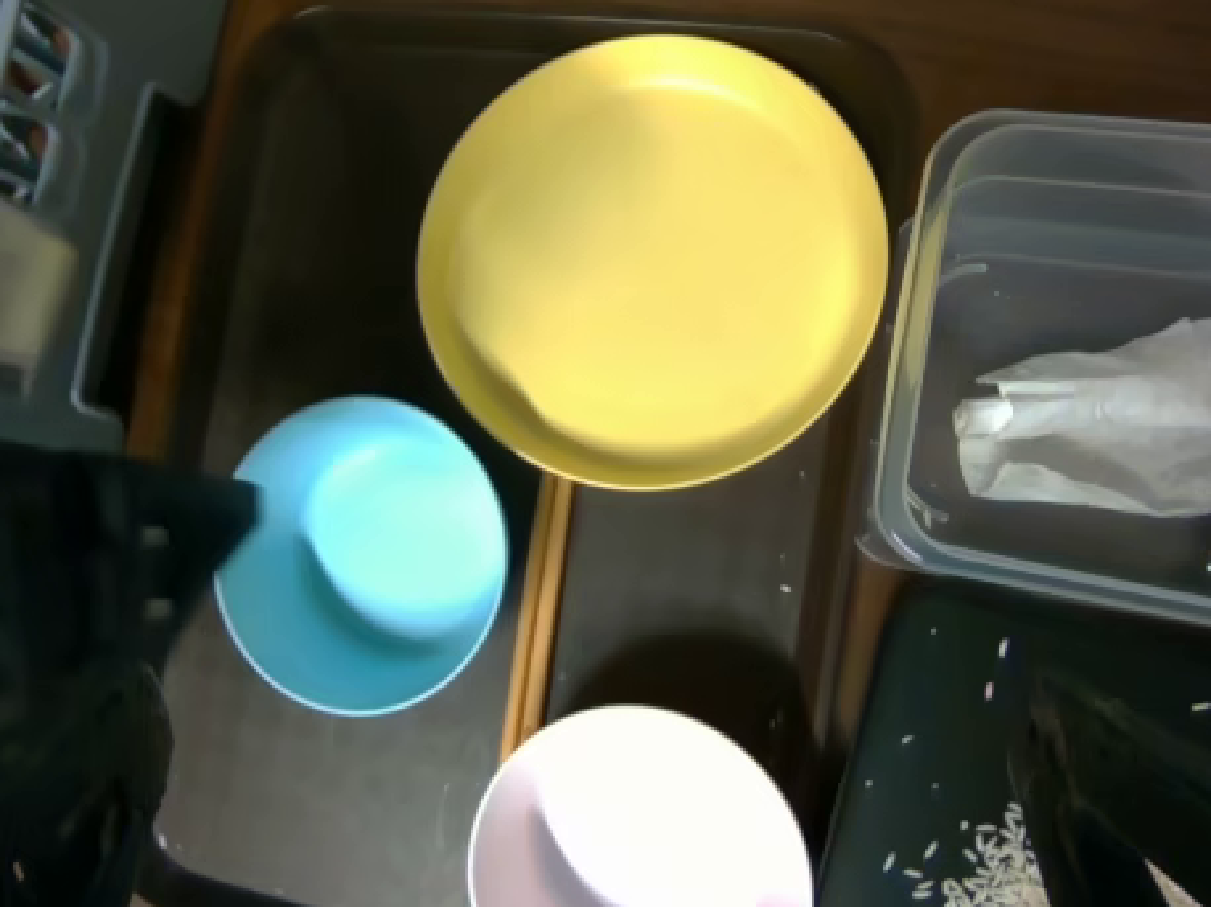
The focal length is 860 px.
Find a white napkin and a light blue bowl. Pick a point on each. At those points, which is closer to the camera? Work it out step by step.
White napkin: pixel (1143, 429), depth: about 29.9 cm
Light blue bowl: pixel (360, 580), depth: about 36.9 cm
Compare the depths: 29.9 < 36.9
Closer to the camera: white napkin
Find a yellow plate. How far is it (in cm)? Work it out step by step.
Pixel: (654, 249)
Edge pixels: (419, 261), (887, 261)
Apparent size = 887 - 419 = 468 px
True size: about 18.8 cm
Distance = focal length * true size / apparent size = 860 * 18.8 / 468 = 34.5 cm
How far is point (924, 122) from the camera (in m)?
0.345
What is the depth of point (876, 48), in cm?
35.1
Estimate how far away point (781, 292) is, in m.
0.345
